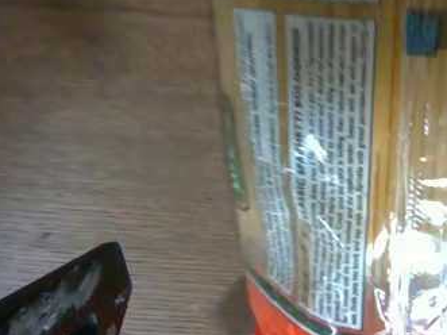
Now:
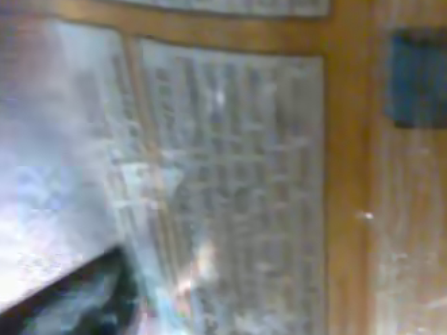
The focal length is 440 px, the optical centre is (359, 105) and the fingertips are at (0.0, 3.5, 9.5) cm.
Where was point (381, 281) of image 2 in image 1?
[399, 142]
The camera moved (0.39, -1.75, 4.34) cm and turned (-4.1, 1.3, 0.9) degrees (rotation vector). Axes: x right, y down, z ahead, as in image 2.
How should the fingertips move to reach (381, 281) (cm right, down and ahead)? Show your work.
In image 1: (399, 142)
Lens distortion: small
With the camera's turn undone = (399, 142) rotated by (4.1, -1.3, -0.9) degrees = (389, 110)
Parallax in y = 110 - 281 = -171 px
Pixels from centre = 110 - 105 = 5 px
Depth = (focal length · move down - pixels from centre · move ahead) / parallax = (440 · (-1.75) - 5 · 4.34) / (-171) = (-770 - 21.7) / (-171) = -791.7 / (-171) = 4.6 cm
Right of the camera = (x - centre x) · depth / focal length = (381 - 359) · 4.6 / 440 = 0.2 cm
Down from the camera = (y - centre y) · depth / focal length = (281 - 105) · 4.6 / 440 = 1.8 cm
Offset = (right, down, depth) - fingertips = (0.2, 1.8, 4.6) - (0.0, 3.5, 9.5) = (0.2, -1.7, -4.9) cm
Would closing now pinch that exact spot? no
